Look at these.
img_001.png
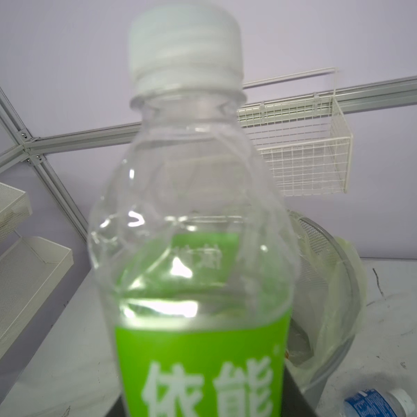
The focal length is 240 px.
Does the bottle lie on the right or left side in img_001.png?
right

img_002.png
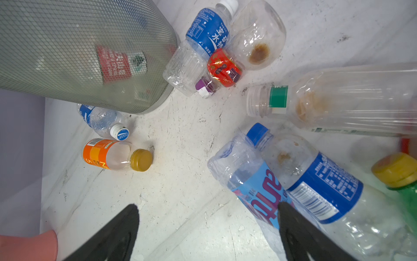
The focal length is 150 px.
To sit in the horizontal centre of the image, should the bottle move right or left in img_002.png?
right

